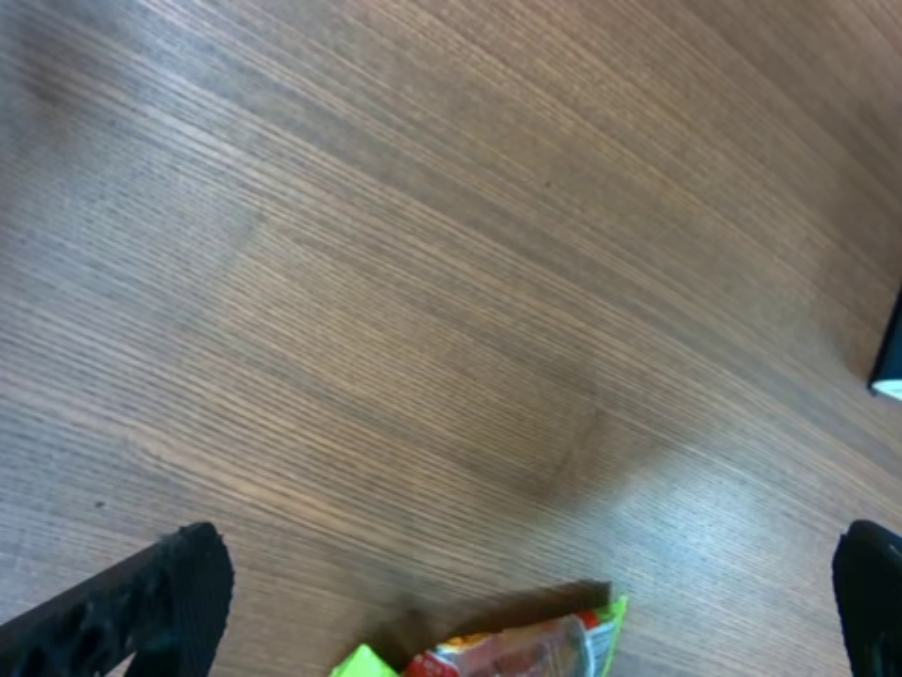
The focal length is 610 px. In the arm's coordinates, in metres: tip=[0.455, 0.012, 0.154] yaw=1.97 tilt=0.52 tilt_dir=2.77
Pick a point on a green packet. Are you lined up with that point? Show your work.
Green packet: at (564, 647)
Going straight down, the gripper lands at: (381, 388)
Offset right in the picture ≈ 0.075 m
Offset up in the picture ≈ -0.118 m
Picture right, in the arm's axes = (cos(yaw), sin(yaw)) = (cos(1.97), sin(1.97)) = (-0.389, 0.921)
Picture up, in the arm's axes = (-sin(yaw), cos(yaw)) = (-0.921, -0.389)
Move = offset right · picture right + offset up · picture up = 0.075 · (-0.389, 0.921) + (-0.118) · (-0.921, -0.389) = (0.080, 0.115) m
Target = tip + move = (0.455, 0.012) + (0.080, 0.115) = (0.535, 0.127) m
Length of the move = √(0.080² + 0.115²) = 0.140 m
Lined up (within 0.02 m)? 0.140 ≥ 0.02, so no
